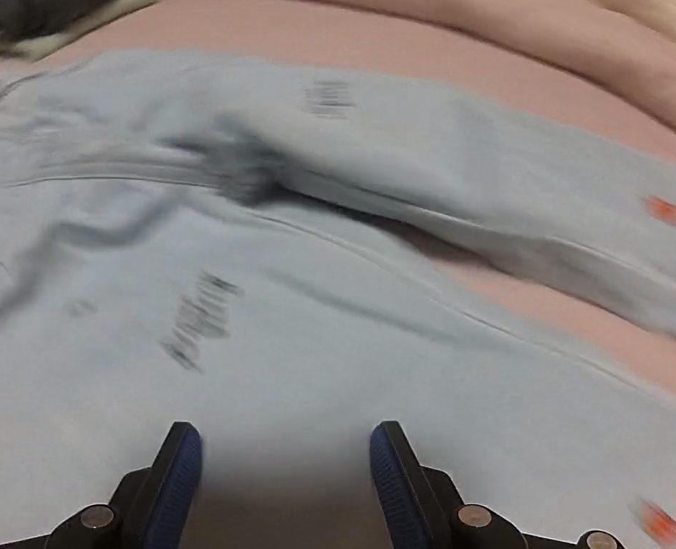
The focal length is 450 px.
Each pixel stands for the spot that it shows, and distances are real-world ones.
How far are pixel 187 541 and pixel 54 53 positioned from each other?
1.362 ft

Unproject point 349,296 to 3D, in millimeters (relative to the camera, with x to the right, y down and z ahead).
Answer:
(4, 7, 148)

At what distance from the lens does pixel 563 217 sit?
15.7 cm

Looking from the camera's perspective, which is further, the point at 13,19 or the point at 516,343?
the point at 13,19

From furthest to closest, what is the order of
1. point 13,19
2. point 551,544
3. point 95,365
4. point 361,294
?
point 13,19
point 361,294
point 95,365
point 551,544

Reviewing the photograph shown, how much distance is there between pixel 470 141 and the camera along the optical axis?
17.0 centimetres

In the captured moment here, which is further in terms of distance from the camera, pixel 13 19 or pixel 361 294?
pixel 13 19

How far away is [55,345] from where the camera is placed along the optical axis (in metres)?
0.124

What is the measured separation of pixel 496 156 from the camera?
168 mm

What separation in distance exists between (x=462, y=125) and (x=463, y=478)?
13.7cm

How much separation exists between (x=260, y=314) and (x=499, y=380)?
82 millimetres

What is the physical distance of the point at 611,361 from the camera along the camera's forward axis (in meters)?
0.150

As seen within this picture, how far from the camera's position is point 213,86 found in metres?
0.161

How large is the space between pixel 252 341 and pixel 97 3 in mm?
405

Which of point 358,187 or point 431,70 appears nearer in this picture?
point 358,187

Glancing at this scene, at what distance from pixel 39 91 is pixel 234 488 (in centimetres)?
25.0

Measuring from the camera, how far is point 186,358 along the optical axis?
0.125 m

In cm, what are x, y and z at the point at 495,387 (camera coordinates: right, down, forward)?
(5.3, 3.6, 13.7)

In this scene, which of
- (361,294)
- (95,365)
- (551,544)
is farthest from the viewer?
(361,294)

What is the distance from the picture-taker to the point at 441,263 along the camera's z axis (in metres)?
0.167

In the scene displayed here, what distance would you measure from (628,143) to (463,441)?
306mm

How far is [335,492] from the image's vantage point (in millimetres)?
107

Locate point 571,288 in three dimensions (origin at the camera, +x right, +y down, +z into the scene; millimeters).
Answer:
(95, 4, 162)
